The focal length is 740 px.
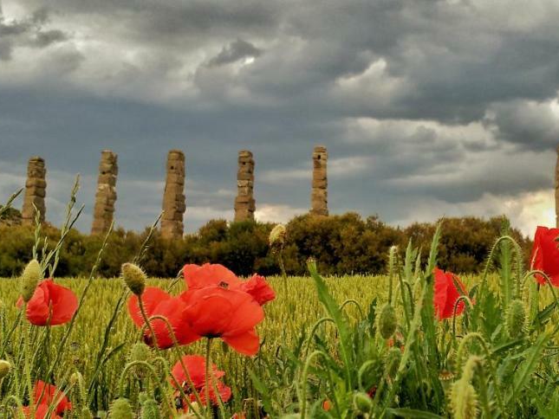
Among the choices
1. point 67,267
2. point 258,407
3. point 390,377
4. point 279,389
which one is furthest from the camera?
point 67,267

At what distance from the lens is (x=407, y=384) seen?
1.24m

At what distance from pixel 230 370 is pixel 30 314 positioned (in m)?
0.99

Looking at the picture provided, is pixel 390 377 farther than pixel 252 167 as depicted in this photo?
No

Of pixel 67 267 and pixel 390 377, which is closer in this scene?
pixel 390 377

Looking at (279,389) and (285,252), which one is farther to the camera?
(285,252)

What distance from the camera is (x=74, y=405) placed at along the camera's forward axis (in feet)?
7.24

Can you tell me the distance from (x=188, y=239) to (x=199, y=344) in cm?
1137

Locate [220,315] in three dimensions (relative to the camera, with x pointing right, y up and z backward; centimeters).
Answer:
(-10, -19, -134)

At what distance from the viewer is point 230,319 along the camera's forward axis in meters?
1.35

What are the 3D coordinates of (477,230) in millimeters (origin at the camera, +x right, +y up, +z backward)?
(3755, -405, -13759)

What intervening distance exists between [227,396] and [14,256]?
13350mm

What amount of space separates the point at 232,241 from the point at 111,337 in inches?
412

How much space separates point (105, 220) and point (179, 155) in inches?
149

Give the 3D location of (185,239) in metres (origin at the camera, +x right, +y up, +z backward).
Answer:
(-1.84, -0.60, -15.04)

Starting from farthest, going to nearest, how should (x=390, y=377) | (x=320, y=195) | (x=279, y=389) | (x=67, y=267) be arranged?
(x=320, y=195), (x=67, y=267), (x=279, y=389), (x=390, y=377)

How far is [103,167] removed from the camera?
30.1 m

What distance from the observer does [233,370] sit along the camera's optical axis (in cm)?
274

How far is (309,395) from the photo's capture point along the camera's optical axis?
4.14 feet

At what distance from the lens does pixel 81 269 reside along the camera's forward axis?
1358 cm

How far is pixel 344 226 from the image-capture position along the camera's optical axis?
14.3 m

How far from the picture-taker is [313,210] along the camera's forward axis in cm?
2956

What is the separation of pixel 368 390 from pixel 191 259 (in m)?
13.0
